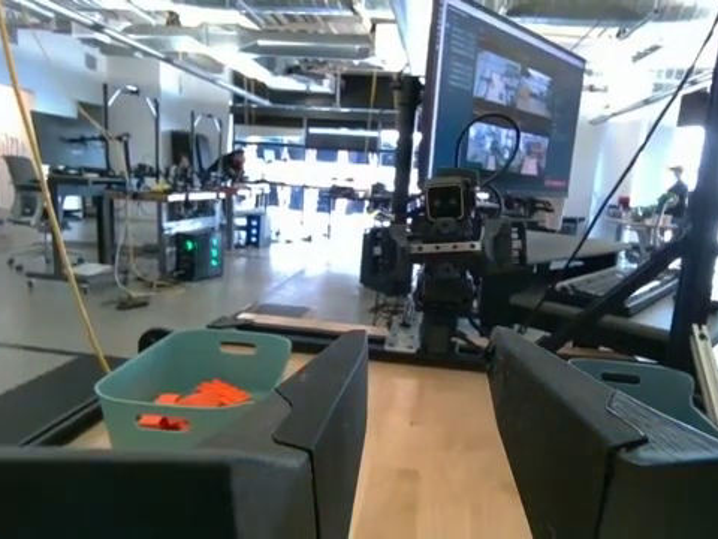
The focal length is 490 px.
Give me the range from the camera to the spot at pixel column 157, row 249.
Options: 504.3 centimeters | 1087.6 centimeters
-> 504.3 centimeters
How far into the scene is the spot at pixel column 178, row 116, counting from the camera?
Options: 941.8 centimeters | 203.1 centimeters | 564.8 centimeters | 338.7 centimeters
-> 564.8 centimeters
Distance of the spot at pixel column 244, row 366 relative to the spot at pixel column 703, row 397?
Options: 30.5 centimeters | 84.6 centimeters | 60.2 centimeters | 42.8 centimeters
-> 60.2 centimeters
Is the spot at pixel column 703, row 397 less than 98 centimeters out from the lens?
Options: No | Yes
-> Yes
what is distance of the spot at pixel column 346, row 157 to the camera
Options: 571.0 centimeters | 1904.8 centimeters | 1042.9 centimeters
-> 571.0 centimeters
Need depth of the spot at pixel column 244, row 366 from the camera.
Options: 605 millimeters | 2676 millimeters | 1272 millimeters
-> 605 millimeters
